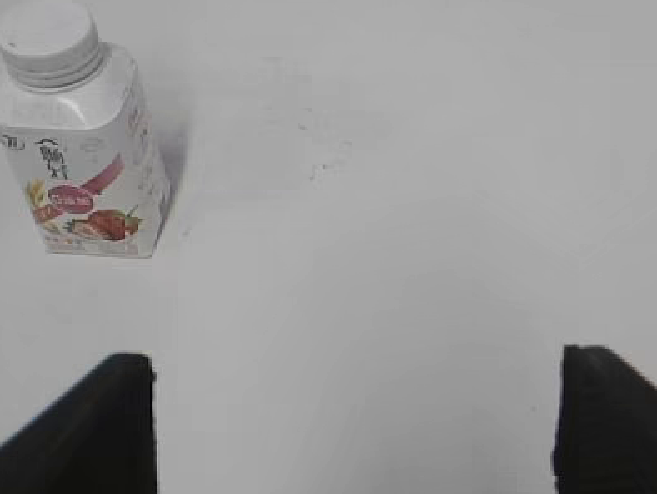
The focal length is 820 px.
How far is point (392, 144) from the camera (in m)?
0.469
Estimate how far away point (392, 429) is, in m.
0.365
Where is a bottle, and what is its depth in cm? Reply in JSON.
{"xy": [84, 171], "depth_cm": 36.3}
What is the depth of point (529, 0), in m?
0.548
